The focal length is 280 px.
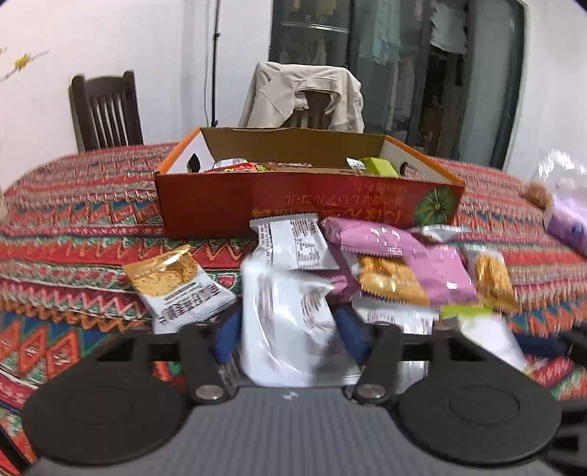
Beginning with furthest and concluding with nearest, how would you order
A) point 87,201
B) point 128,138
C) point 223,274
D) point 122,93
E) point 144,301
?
point 128,138 → point 122,93 → point 87,201 → point 223,274 → point 144,301

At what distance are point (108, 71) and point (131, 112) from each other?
0.714 feet

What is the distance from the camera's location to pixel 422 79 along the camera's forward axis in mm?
1721

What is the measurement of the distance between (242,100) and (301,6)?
1.16 m

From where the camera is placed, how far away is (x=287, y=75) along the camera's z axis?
1080 mm

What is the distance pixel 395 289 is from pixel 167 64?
1690 millimetres

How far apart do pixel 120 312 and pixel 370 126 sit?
263.0 cm

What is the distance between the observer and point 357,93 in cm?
112.2

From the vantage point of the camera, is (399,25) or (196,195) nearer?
(196,195)

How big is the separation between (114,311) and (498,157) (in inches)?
117.54

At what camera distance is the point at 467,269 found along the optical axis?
23.1 cm

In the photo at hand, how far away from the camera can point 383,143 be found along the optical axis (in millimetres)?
454

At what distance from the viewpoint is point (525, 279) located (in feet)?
0.78

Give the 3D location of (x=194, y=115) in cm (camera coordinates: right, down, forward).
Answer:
(-67.9, -85.1, 168.9)

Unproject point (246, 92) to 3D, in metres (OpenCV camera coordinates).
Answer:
(-0.308, -0.956, 1.615)

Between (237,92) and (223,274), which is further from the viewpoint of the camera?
(237,92)

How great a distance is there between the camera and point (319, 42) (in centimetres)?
200.6

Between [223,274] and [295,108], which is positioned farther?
[295,108]

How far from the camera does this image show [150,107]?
1.17 metres

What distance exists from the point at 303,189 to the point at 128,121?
102.4 cm

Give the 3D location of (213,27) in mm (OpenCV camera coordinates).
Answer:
(-464, -1240, 1221)

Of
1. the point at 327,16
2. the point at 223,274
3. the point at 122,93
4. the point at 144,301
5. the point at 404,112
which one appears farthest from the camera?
the point at 404,112

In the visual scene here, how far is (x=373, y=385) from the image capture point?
61mm
